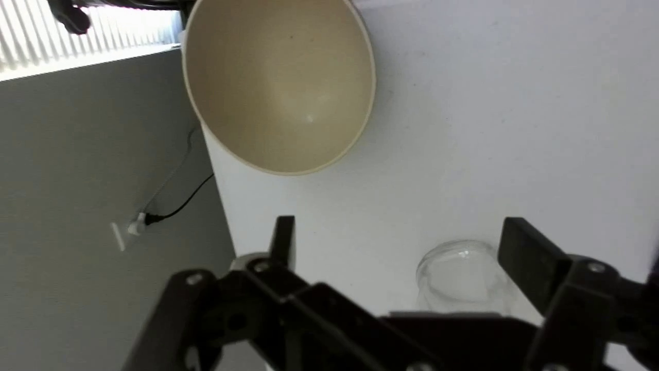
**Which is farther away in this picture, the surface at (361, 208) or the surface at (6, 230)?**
The surface at (6, 230), it's more distant.

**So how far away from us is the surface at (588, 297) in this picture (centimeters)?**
I'd say 9.4cm.

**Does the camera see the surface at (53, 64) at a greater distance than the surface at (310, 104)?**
yes

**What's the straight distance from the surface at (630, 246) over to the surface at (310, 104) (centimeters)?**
About 30.2cm, straight-line.

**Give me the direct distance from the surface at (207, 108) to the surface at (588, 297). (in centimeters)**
Close to 28.5cm.

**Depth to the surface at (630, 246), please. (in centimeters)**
31.9cm, roughly.

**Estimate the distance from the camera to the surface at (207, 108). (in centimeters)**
The camera is 30.8cm from the surface at (207, 108).

